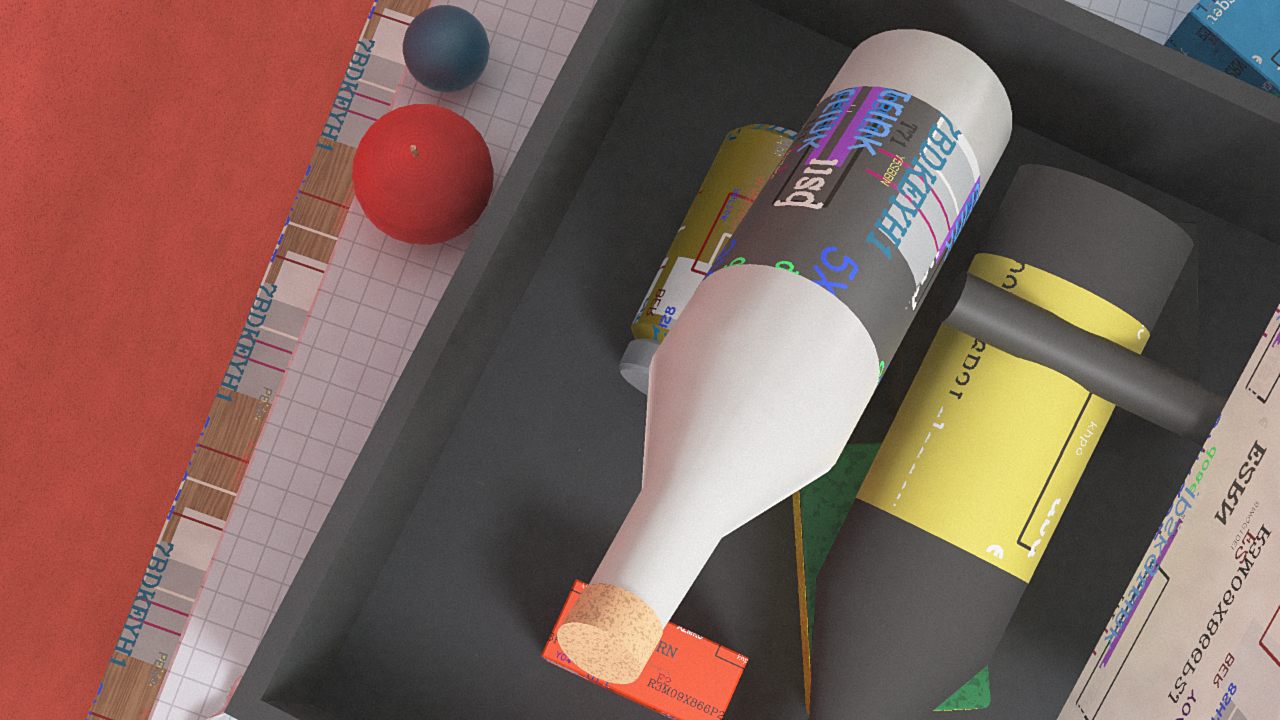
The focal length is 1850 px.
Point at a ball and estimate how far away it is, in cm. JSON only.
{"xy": [446, 48], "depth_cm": 83.4}
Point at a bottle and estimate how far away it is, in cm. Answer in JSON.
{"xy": [795, 324], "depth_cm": 64.6}
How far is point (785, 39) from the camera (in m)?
0.874
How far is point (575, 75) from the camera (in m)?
0.746
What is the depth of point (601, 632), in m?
0.589
